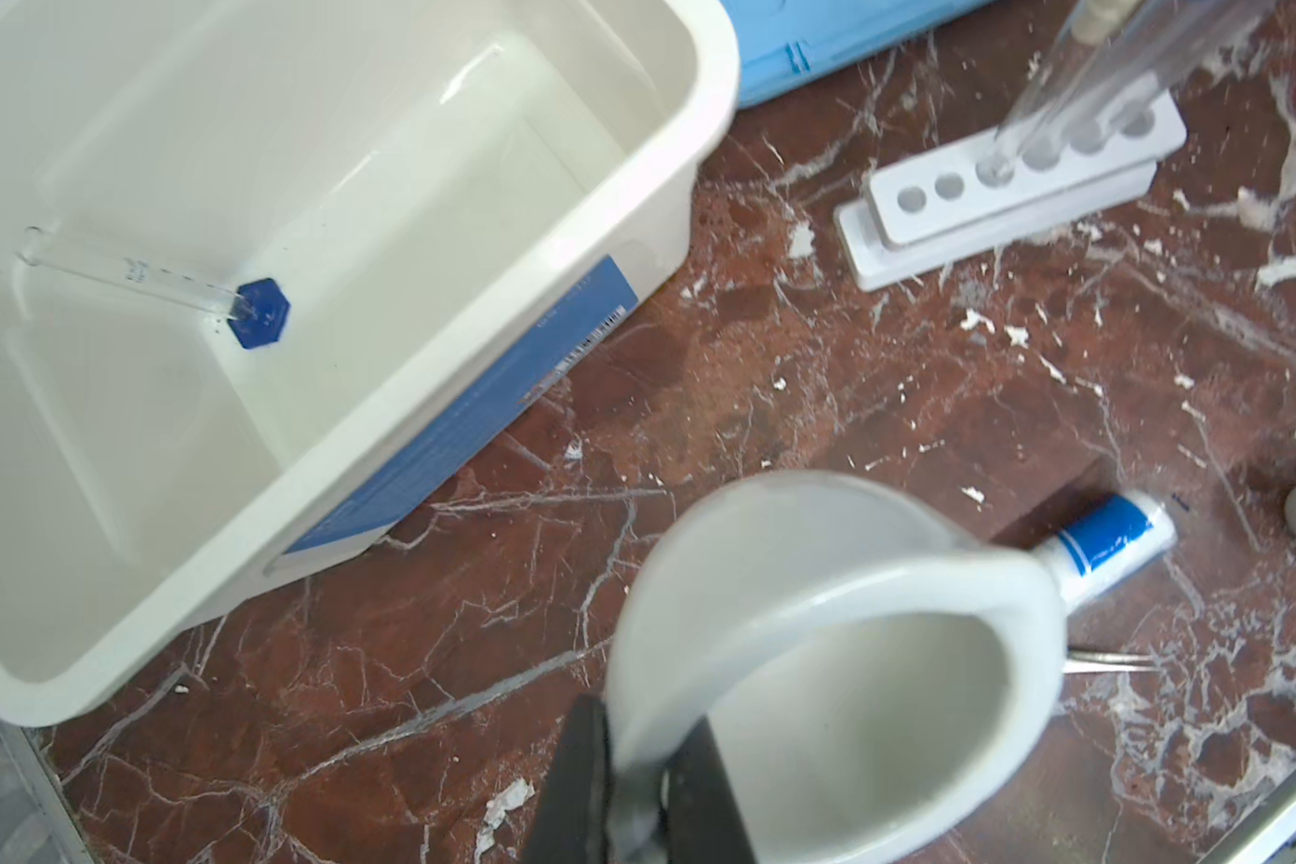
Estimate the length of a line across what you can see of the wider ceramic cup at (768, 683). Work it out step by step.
Real size ≈ 6.6 cm
Edge pixels: (607, 670), (1052, 706)
Apparent size = √((1052 − 607)² + (706 − 670)²) = 446 px
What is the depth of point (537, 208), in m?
0.380
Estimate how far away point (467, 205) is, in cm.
38.7
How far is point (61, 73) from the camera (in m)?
0.269
